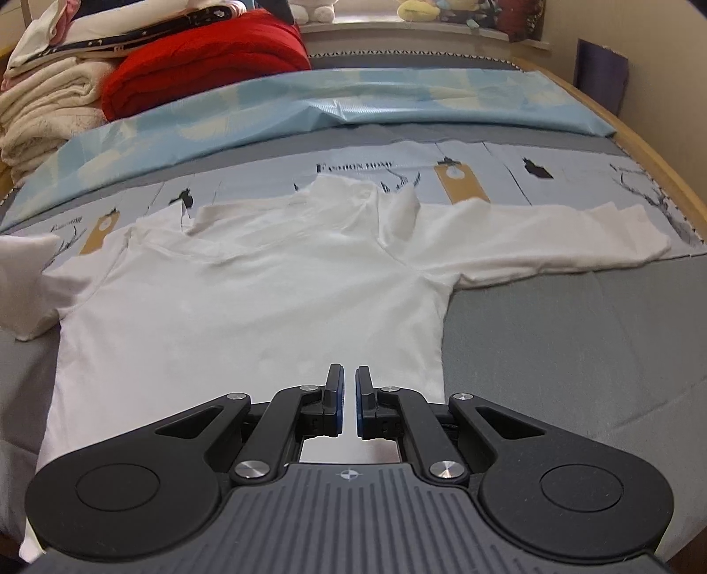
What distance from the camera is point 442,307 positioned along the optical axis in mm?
334

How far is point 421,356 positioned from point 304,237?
21.1 cm

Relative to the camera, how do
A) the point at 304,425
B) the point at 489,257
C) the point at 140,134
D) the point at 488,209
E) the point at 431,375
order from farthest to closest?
the point at 140,134, the point at 488,209, the point at 489,257, the point at 431,375, the point at 304,425

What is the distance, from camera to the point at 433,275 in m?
0.360

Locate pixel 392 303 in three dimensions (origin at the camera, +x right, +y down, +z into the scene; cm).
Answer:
(4.2, 0.7, 33.5)

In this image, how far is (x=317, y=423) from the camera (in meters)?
0.093

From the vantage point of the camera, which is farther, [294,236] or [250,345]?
[294,236]

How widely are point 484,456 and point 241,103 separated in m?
0.839

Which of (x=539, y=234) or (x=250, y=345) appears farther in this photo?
(x=539, y=234)

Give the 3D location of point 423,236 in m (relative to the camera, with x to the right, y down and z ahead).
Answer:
(0.091, -0.076, 0.402)

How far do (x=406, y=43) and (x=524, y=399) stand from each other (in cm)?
132.2

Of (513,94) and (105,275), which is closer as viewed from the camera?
(105,275)

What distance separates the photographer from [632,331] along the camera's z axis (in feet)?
0.957

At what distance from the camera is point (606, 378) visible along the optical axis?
0.866 ft

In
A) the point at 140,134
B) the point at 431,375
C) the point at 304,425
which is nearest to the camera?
the point at 304,425

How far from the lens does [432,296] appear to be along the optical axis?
33.9cm

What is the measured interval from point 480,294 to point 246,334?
0.251 m

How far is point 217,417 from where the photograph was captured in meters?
0.077

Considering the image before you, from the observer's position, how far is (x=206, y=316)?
13.39 inches

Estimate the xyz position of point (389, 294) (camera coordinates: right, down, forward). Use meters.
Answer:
(0.040, -0.002, 0.344)

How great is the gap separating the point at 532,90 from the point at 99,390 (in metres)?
1.144

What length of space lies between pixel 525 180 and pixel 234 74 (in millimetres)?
698

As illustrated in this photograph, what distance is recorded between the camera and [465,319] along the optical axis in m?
0.324
